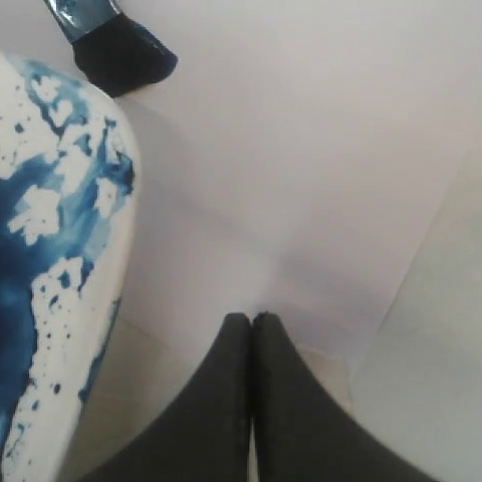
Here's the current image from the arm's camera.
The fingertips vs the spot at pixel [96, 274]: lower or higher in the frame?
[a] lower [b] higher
[a] lower
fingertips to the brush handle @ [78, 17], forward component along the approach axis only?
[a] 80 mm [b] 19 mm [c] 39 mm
[a] 80 mm
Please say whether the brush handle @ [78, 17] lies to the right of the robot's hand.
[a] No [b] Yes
[a] No
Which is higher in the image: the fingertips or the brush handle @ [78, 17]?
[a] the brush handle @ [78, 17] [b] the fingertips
[a] the brush handle @ [78, 17]
